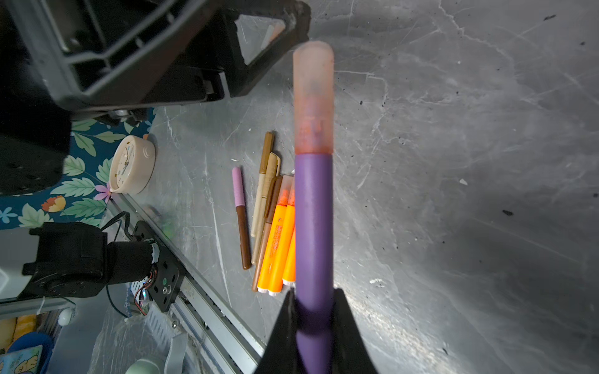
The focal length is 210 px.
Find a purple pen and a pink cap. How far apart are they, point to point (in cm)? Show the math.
Purple pen: pixel (313, 337), depth ≈ 6.7 cm
Pink cap: pixel (238, 184), depth ≈ 30.6 cm
Offset across the image ≈ 11.7 cm
Depth offset = 30.6 − 6.7 = 23.9 cm
Straight-line distance = √(offset across the image² + depth offset²) = √(11.7² + 23.9²) = 26.6 cm
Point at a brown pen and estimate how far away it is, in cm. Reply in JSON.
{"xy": [275, 186], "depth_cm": 26.5}
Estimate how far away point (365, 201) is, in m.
0.217
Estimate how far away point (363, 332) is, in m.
0.194
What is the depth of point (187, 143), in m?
0.423
